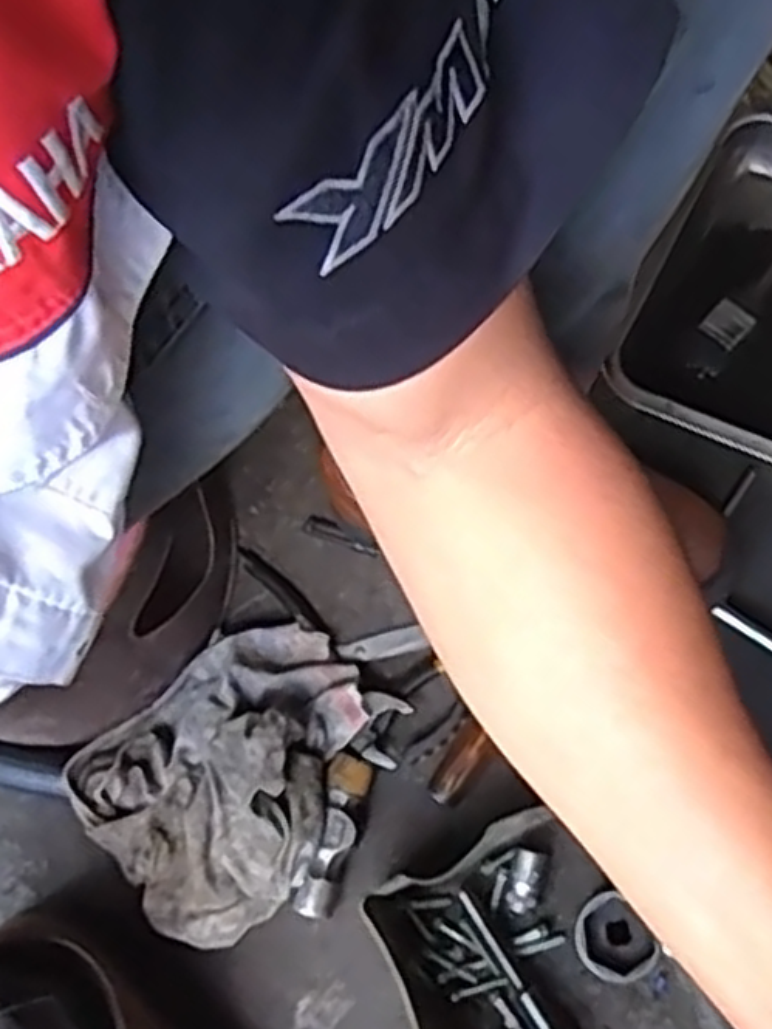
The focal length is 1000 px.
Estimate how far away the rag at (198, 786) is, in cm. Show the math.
Opposite edges: (119, 869), (358, 675)
Real span ≈ 20.1 cm
Span in pixels = sqrt((358 - 119)^2 + (869 - 675)^2) = 308 px
Depth = focal length * real span / span in pixels = 1000 * 20.1 / 308 = 65.3 cm
